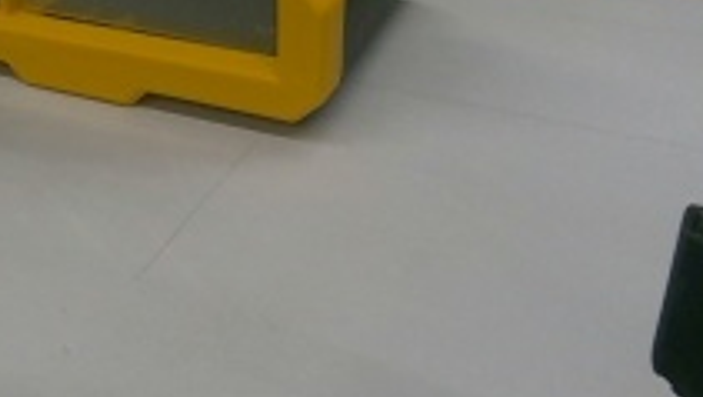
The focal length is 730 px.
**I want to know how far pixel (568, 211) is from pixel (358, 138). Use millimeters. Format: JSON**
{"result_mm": 74}

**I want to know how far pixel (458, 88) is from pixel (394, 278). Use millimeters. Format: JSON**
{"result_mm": 116}

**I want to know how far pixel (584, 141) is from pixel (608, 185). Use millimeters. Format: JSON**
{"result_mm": 25}

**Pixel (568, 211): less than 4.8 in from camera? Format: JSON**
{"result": false}

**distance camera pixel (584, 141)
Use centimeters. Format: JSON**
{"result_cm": 27.5}

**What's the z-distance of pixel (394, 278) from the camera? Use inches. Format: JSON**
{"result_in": 8.3}

